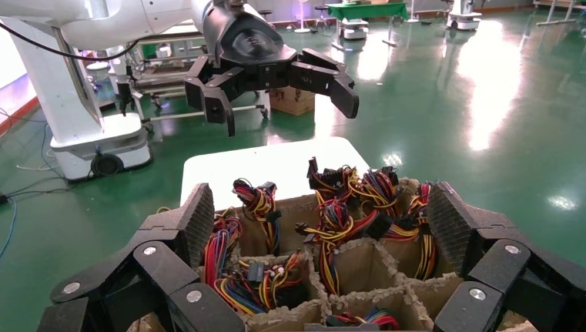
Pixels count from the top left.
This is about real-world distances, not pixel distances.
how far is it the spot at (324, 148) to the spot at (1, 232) approx. 2.087 meters
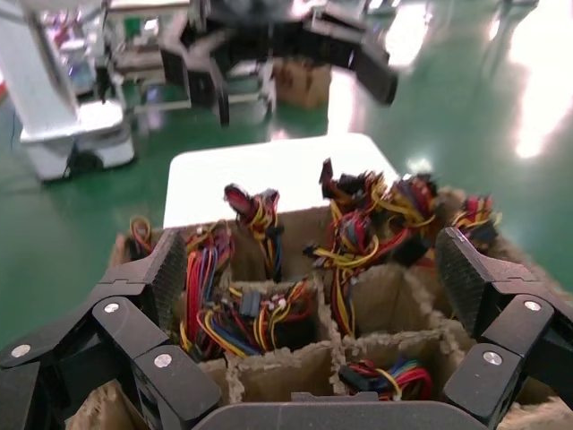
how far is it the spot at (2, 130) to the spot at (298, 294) approx. 3.596 meters
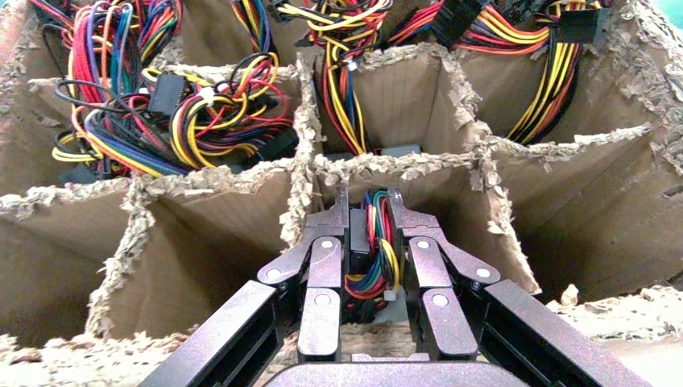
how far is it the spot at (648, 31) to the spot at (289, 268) approx. 0.221 meters
